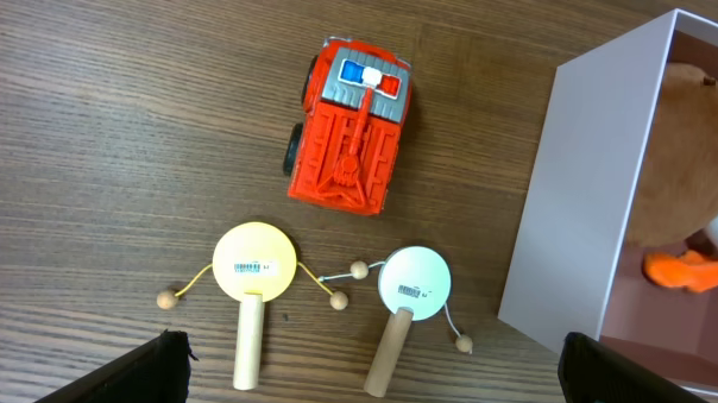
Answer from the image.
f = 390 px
The TCP must translate sideways to align with the red toy car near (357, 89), by 0.9 centimeters to the left.
To be level with the brown plush, the gripper must still advance 13.7 centimeters.
Along the camera's viewing axis, the red toy car is 18.6 centimeters out.
